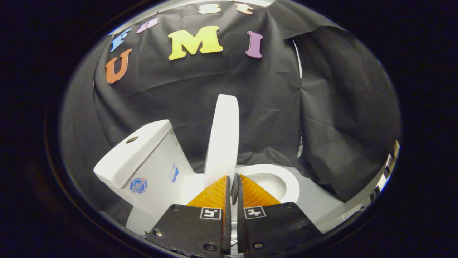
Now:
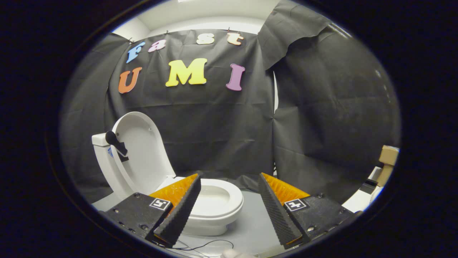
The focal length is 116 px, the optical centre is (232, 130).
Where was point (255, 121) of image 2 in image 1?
[280, 91]
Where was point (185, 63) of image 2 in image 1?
[191, 33]
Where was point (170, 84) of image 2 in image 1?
[175, 57]
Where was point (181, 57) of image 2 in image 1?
[184, 27]
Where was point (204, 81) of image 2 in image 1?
[220, 48]
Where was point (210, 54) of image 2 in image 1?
[220, 22]
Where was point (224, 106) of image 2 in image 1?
[246, 75]
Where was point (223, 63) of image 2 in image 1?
[238, 31]
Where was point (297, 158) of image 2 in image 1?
[328, 130]
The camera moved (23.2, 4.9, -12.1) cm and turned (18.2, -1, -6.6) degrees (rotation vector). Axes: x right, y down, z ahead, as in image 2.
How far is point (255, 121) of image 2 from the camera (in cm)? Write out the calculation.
Match in image 1: (280, 91)
Lens distortion: too large to triangulate
Depth: about 103.9 cm
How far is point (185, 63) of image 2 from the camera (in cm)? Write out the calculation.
Match in image 1: (191, 33)
Lens distortion: too large to triangulate
Depth: about 85.0 cm
